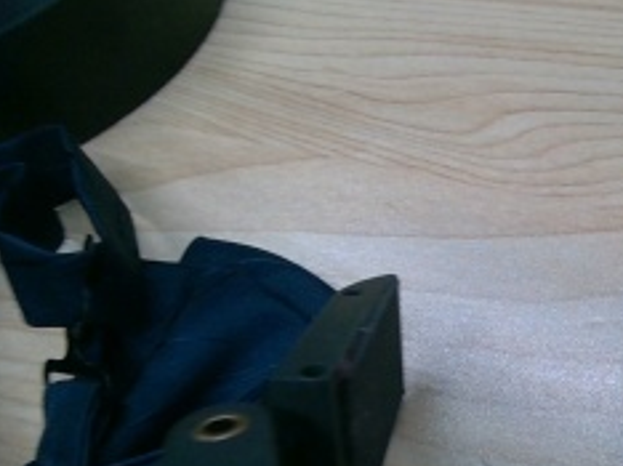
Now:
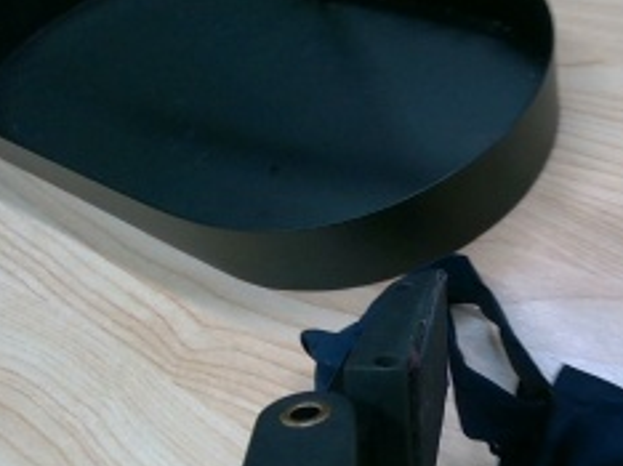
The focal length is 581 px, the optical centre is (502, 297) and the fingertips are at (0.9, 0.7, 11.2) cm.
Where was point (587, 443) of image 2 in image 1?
[202, 312]
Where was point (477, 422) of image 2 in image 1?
[48, 307]
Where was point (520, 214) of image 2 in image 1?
[174, 91]
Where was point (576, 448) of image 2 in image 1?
[185, 320]
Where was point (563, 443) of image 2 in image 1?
[174, 317]
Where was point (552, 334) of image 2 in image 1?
[197, 211]
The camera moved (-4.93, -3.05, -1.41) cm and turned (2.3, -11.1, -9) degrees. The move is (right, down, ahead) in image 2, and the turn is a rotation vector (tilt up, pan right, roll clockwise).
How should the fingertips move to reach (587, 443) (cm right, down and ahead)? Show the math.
In image 1: (202, 312)
Lens distortion: small
With the camera's turn undone = (202, 312) rotated by (-2.3, 11.1, 9) degrees = (332, 298)
Shift in x = 332 - 587 = -255 px
Pixels from centre = 332 - 502 = -170 px
Depth = (focal length * move right - pixels from centre * move ahead) / shift = (581 * (-4.93) - (-170) * (-1.41)) / (-255) = (-2864.33 - 239.7) / (-255) = -3104.03 / (-255) = 12.2 cm
Right of the camera = (x - centre x) * depth / focal length = (587 - 502) * 12.2 / 581 = 1.8 cm
Down from the camera = (y - centre y) * depth / focal length = (443 - 297) * 12.2 / 581 = 3.1 cm
Offset = (right, down, depth) - fingertips = (1.8, 3.1, 12.2) - (0.9, 0.7, 11.2) = (0.9, 2.4, 1.0) cm
If I closed now, would that point be between the fingertips? no
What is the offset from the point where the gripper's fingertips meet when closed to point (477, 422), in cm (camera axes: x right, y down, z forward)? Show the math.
In image 1: (48, 307)
Lens distortion: small
With the camera's turn undone = (48, 307) rotated by (-2.3, 11.1, 9) degrees = (209, 273)
Shift in x = 209 - 477 = -268 px
Pixels from centre = 209 - 502 = -293 px
Depth = (focal length * move right - pixels from centre * move ahead) / shift = (581 * (-4.93) - (-293) * (-1.41)) / (-268) = (-2864.33 - 413.13) / (-268) = -3277.46 / (-268) = 12.2 cm
Right of the camera = (x - centre x) * depth / focal length = (477 - 502) * 12.2 / 581 = -0.5 cm
Down from the camera = (y - centre y) * depth / focal length = (422 - 297) * 12.2 / 581 = 2.6 cm
Offset = (right, down, depth) - fingertips = (-0.5, 2.6, 12.2) - (0.9, 0.7, 11.2) = (-1.4, 1.9, 1.0) cm
If I closed now, would that point be between the fingertips? no
